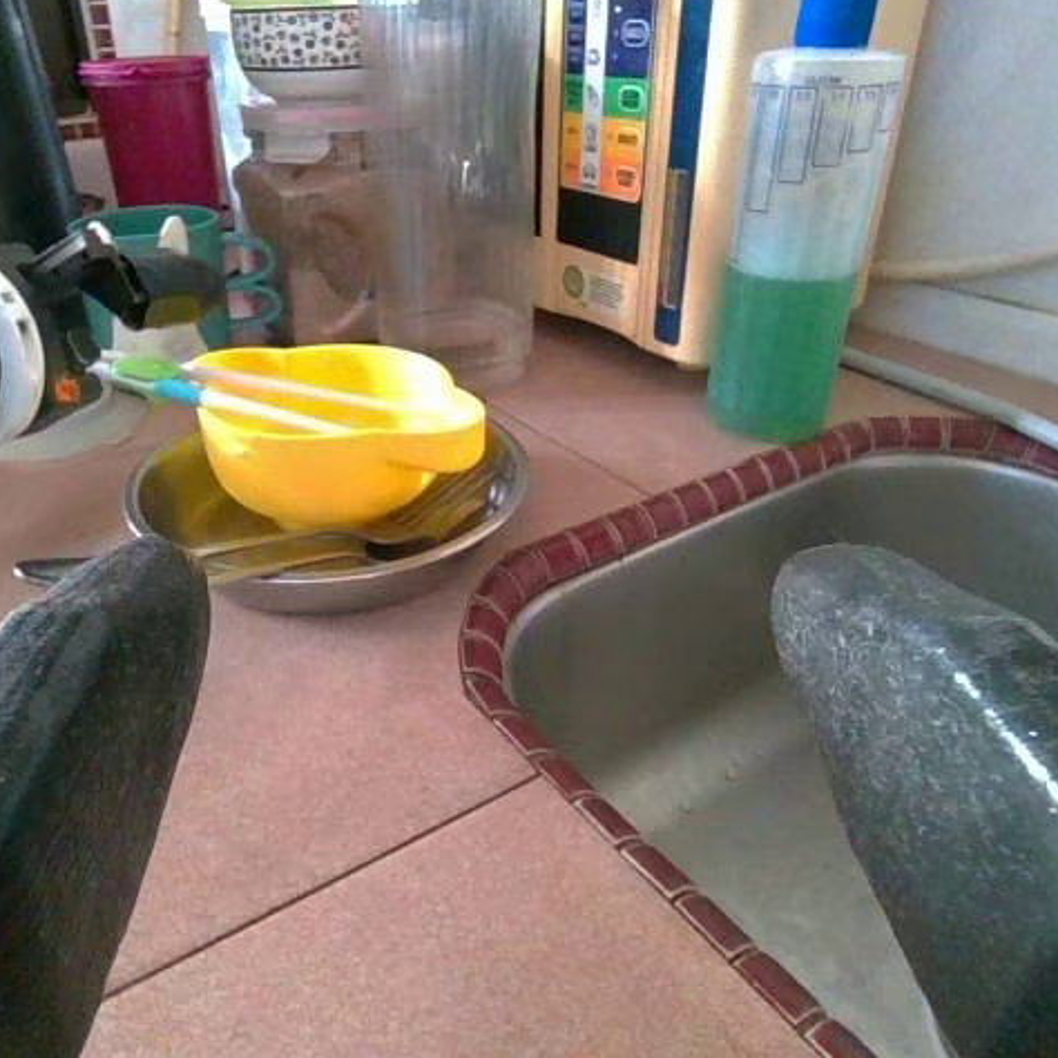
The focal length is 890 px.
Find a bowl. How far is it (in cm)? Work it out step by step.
Location: (304, 478)
Edges: (203, 441), (484, 429)
Size in the image = sqrt((484 - 203)^2 + (441 - 429)^2) = 281 px
Real size: about 10.9 cm
Distance from the camera = focal length * real size / size in the image = 890 * 10.9 / 281 = 34.5 cm
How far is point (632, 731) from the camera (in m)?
0.425
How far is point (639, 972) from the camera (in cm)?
20.5
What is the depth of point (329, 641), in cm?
31.5
